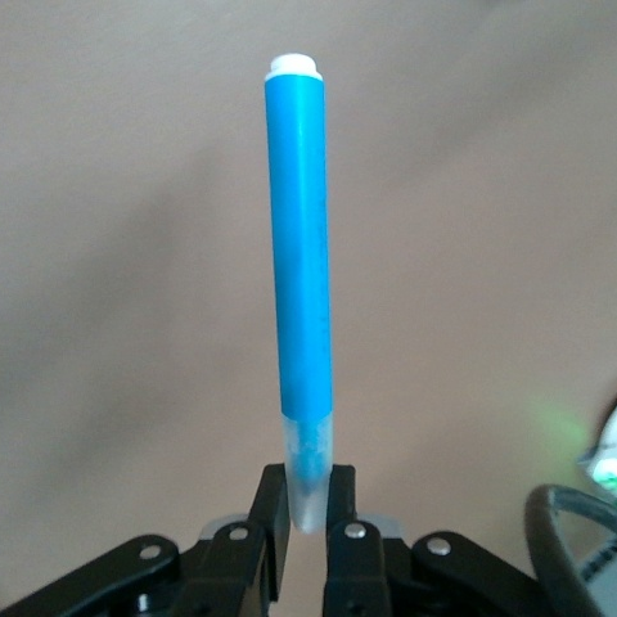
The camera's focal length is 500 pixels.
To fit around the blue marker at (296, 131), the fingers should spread 14 mm.
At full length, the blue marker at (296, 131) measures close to 137 mm.
